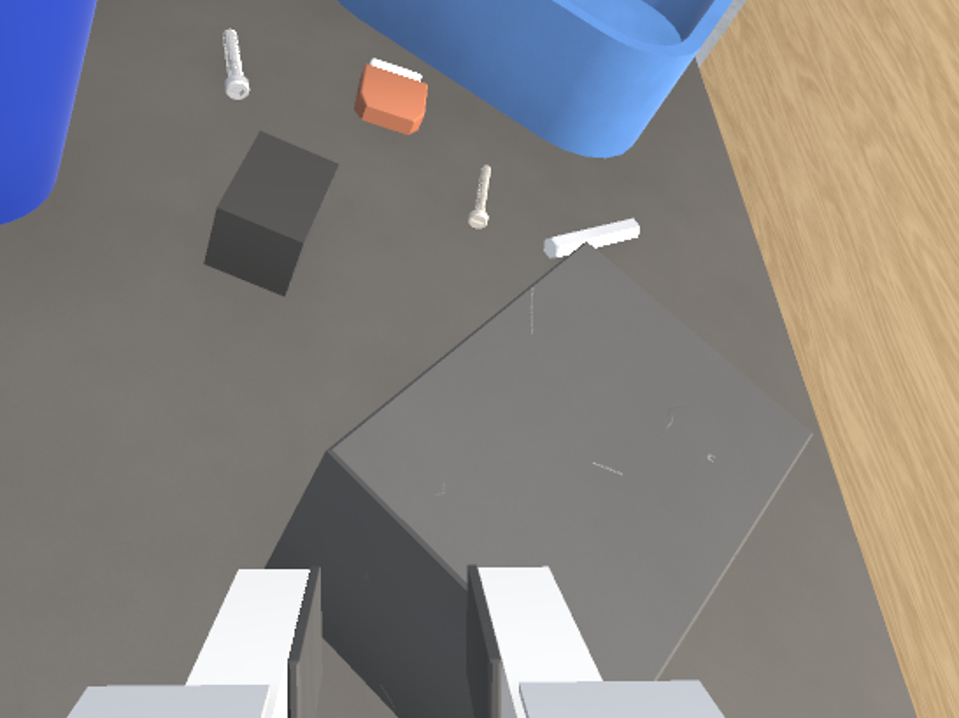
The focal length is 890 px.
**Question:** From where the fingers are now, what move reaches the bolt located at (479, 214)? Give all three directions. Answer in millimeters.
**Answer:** 34 millimeters to the right, 73 millimeters up, 205 millimeters forward.

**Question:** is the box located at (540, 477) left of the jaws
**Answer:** No.

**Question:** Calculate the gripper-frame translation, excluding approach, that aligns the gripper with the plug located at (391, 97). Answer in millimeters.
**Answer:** 0 millimeters to the left, 121 millimeters up.

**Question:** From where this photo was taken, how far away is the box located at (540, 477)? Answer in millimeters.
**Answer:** 201 millimeters.

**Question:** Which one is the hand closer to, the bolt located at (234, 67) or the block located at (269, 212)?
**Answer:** The block.

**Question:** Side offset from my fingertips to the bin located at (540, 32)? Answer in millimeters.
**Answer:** 62 millimeters to the right.

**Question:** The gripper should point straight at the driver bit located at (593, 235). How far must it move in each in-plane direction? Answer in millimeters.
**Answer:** 81 millimeters to the right, 65 millimeters up.

